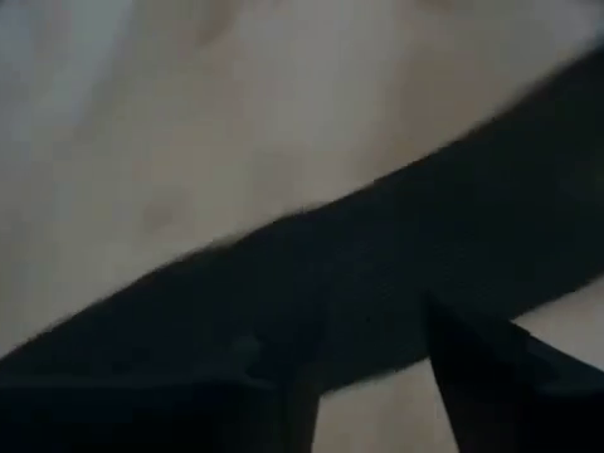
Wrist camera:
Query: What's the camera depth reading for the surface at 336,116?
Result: 0.260 meters
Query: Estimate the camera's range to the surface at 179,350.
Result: 0.211 meters
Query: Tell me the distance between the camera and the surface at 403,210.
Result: 0.224 meters
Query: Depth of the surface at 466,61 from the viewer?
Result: 0.264 meters
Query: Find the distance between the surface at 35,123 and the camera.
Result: 0.292 meters
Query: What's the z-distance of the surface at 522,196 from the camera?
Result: 0.216 meters
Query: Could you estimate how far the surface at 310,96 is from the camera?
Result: 0.269 meters
